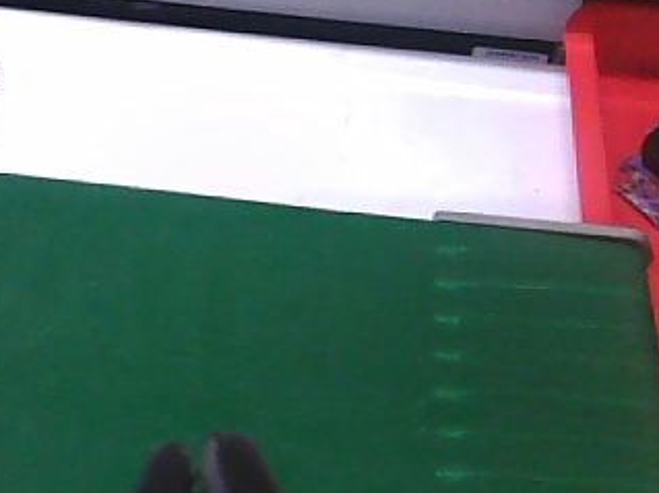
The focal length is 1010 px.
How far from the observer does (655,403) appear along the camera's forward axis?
0.352 meters

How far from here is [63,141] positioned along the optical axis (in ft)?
1.605

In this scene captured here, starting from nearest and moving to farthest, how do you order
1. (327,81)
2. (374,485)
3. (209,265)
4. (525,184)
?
1. (374,485)
2. (209,265)
3. (525,184)
4. (327,81)

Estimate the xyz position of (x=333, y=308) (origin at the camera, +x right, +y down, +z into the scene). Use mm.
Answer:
(1, 22, 361)

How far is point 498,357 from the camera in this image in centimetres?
35.5

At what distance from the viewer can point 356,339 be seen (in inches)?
13.92

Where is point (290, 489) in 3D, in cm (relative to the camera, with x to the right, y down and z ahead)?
(-1.2, 7.6, 31.8)

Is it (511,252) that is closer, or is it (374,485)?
(374,485)

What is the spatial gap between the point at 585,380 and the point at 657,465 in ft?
0.111

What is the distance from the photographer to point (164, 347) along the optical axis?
34.4 cm

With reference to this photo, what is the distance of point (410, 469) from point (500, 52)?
293mm

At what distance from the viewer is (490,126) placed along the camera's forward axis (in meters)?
0.519

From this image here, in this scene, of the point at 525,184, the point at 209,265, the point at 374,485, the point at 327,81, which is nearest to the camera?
the point at 374,485

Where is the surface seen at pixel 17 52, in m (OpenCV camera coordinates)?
(-0.165, -0.103, 0.524)

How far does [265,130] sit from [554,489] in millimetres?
243

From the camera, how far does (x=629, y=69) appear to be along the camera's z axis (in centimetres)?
54.1

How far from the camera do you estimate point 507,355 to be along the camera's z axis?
1.169 ft

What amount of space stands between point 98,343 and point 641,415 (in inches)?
7.09

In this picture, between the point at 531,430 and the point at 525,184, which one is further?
the point at 525,184

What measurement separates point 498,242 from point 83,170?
8.07 inches

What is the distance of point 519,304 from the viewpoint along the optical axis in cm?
36.9

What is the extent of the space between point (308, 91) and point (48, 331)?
229 millimetres

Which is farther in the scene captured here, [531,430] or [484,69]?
[484,69]
